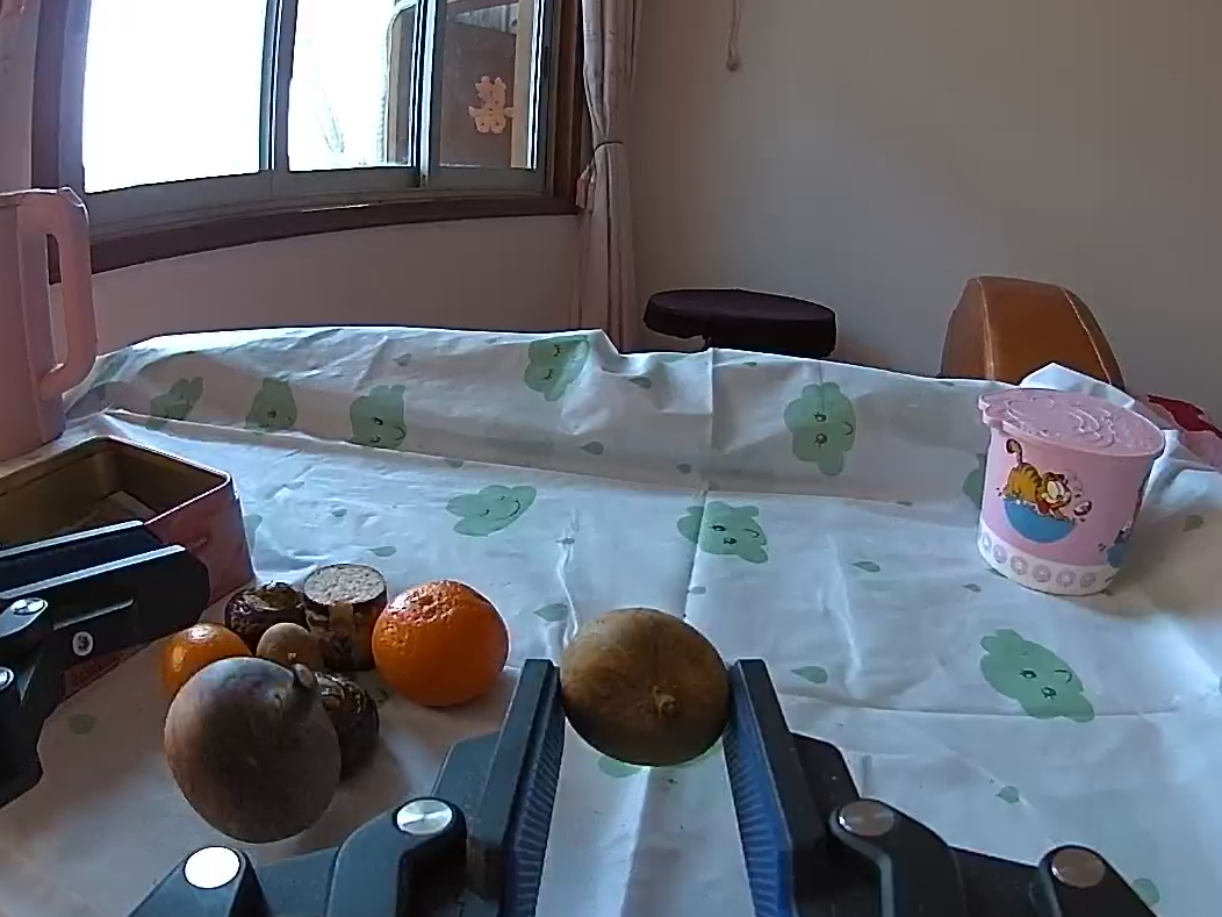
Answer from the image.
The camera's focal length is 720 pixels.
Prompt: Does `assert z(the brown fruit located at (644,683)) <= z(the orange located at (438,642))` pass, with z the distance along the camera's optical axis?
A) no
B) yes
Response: B) yes

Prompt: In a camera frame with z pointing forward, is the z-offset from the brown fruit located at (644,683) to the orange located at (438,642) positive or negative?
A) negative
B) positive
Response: B) positive

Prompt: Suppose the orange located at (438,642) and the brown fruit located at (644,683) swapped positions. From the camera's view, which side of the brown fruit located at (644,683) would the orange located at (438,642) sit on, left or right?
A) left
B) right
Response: B) right

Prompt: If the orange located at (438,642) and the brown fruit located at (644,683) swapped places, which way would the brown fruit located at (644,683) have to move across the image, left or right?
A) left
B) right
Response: A) left

